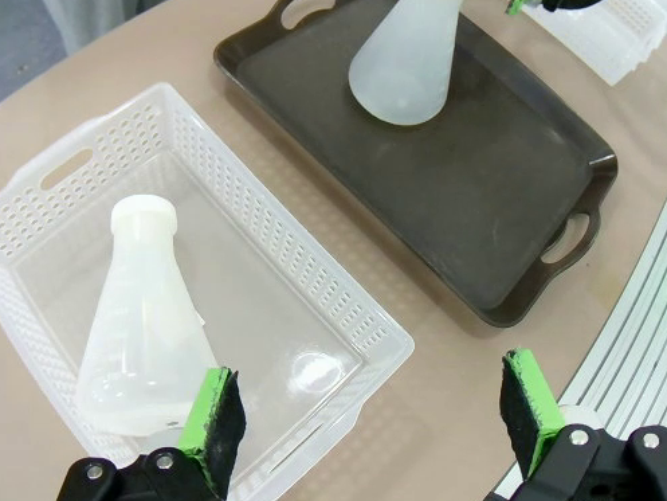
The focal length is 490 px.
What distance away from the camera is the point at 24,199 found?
327 millimetres

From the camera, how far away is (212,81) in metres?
0.463

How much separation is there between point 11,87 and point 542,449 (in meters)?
1.904

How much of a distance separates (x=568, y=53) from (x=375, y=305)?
50.3cm

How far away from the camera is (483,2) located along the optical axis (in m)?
0.589

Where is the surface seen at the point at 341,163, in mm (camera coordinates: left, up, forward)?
(-7, 82, 450)

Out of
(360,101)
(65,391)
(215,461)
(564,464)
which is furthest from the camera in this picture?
(360,101)

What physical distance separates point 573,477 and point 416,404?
31.9 cm

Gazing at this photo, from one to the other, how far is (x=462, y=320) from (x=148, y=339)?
0.264 m

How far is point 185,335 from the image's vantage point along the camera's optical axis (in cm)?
30.9

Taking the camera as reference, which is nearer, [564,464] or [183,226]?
[564,464]

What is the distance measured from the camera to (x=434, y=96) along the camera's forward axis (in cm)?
45.2

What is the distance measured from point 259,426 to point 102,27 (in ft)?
2.730

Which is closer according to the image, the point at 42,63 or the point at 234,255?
the point at 234,255

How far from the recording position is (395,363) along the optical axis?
315 millimetres

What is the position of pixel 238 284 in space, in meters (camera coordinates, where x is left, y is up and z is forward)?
(0.078, -0.028, 0.394)

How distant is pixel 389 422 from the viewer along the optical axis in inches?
14.79

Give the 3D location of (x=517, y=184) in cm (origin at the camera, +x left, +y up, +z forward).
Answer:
(-19.1, 6.8, 47.8)

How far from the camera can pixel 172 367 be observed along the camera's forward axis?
0.948ft

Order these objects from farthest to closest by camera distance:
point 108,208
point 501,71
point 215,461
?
point 501,71
point 108,208
point 215,461

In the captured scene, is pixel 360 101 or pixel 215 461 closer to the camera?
pixel 215 461

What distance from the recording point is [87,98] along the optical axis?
431 mm

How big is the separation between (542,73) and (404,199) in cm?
29.3
